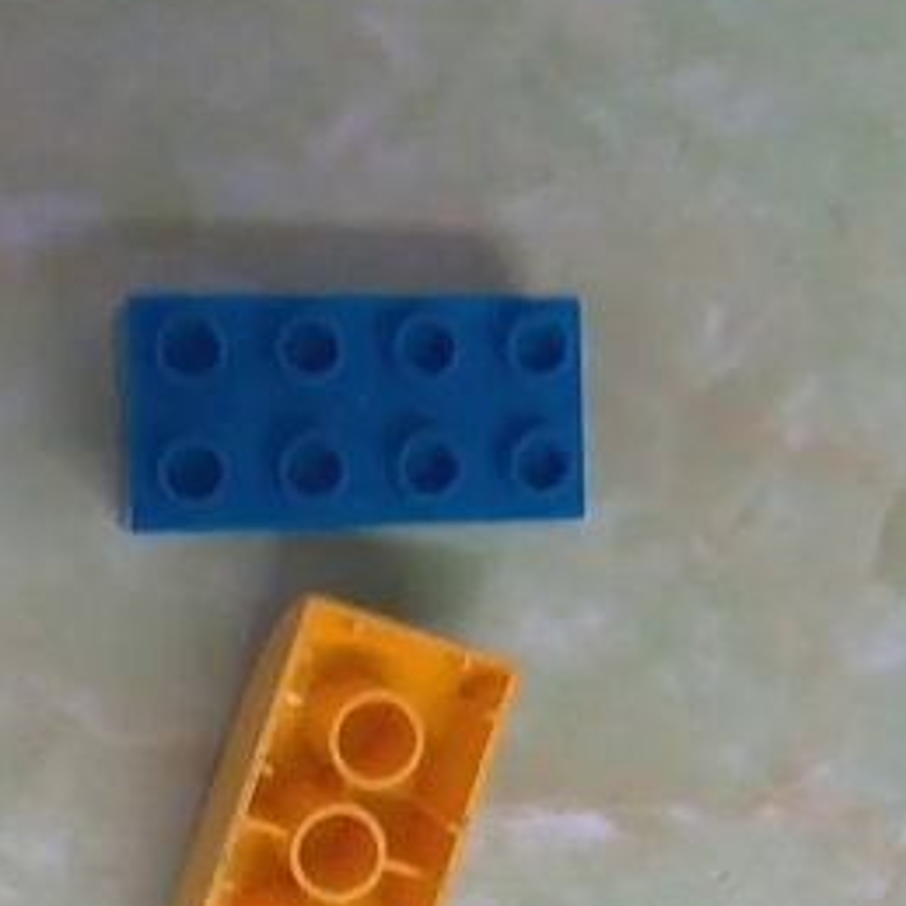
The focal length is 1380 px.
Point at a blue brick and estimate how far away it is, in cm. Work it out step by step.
Pixel: (351, 407)
Endpoints: (117, 412), (582, 412)
Size in the image = 582 - 117 = 465 px
Real size ~ 6.5 cm
Depth = focal length * real size / size in the image = 1380 * 6.5 / 465 = 19.3 cm
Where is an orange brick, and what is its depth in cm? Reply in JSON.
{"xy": [330, 848], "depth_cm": 19.2}
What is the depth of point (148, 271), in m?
0.201
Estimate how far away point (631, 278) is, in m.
0.215
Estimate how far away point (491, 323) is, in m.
0.191
